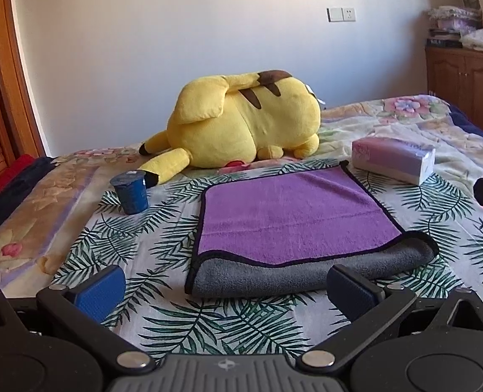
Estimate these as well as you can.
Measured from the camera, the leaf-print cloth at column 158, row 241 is 0.452m away.
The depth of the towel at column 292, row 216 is 0.462m.
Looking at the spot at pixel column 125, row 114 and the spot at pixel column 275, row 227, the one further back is the spot at pixel column 125, row 114.
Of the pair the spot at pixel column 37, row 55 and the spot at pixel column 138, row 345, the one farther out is the spot at pixel column 37, row 55.
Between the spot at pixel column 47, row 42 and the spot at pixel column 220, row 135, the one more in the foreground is the spot at pixel column 220, row 135.
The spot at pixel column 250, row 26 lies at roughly 1.509m from the camera.
